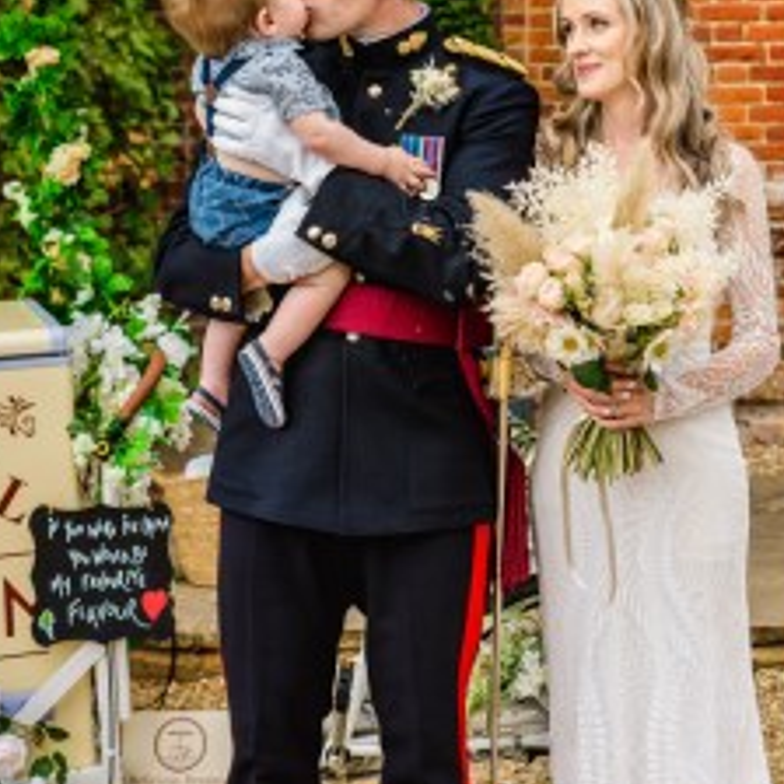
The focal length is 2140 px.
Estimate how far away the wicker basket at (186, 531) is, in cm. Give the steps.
Edge pixels: (182, 473), (205, 589)
True size ≈ 36.4 cm
Apparent size = √((205 - 182)² + (589 - 473)²) = 118 px
Distance = focal length · true size / apparent size = 2140 · 36.4 / 118 = 660.1 cm
